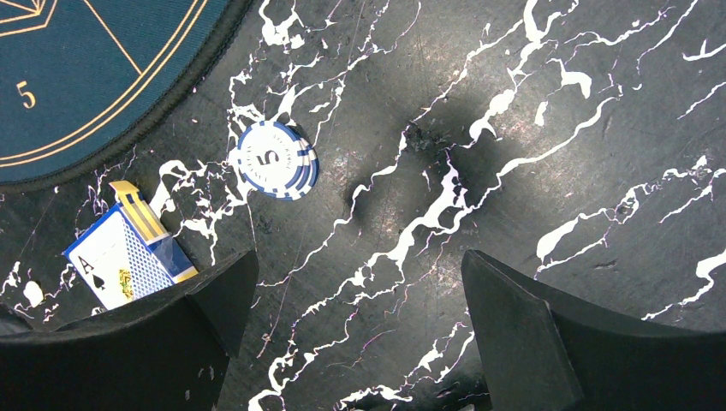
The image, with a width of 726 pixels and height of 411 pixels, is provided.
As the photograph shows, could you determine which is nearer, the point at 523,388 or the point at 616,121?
the point at 523,388

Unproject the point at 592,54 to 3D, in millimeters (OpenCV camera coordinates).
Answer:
(104, -71, 167)

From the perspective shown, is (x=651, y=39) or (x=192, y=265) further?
(x=192, y=265)

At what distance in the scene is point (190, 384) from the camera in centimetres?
9.3

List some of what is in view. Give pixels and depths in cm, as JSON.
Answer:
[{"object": "dark-blue gold-lined mat", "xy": [86, 68], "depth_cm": 22.5}, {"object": "blue-and-white playing-card pack", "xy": [128, 253], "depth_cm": 23.4}]

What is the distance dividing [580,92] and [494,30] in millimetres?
50

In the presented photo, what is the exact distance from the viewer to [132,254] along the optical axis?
0.765ft

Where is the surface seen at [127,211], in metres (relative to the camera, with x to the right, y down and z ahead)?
(-0.146, 0.002, 0.228)

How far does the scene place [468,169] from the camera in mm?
193

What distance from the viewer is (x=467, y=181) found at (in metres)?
0.195

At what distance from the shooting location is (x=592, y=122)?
0.572 ft

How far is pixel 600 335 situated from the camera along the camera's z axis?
6.3 cm

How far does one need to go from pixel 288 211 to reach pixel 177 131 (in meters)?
0.085

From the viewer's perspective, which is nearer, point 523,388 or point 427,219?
point 523,388

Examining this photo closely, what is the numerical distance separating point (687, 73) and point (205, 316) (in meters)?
0.214

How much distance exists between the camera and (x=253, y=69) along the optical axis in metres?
0.206

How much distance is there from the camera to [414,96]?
0.623 feet

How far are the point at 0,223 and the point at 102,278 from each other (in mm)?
118
